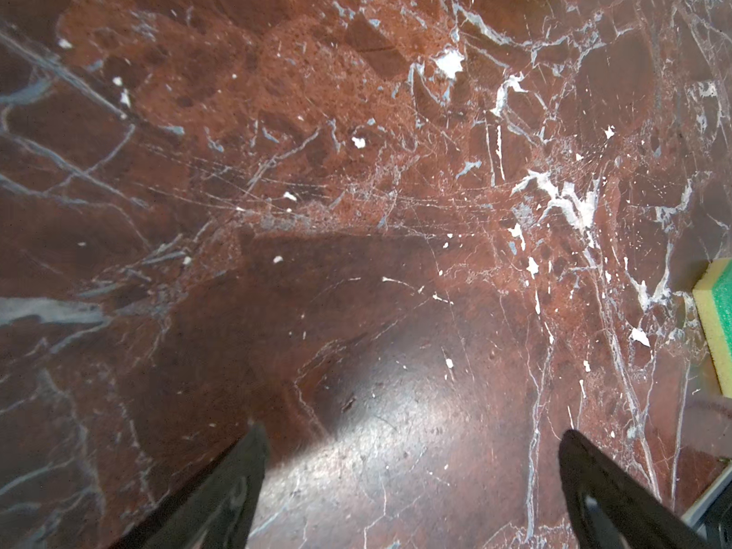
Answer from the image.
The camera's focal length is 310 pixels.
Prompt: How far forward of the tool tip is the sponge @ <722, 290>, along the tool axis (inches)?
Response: Looks like 7.4 in.

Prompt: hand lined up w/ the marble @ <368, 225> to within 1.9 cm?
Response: No.

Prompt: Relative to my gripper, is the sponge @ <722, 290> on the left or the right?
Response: Right!

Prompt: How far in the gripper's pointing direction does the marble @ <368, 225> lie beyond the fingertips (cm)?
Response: That'd be 7.9 cm.

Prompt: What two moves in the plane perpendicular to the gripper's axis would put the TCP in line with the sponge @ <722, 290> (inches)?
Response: Shift 11.6 in to the right and 2.2 in down.

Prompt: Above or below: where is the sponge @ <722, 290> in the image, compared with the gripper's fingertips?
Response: In the image, the sponge @ <722, 290> is above the gripper's fingertips.

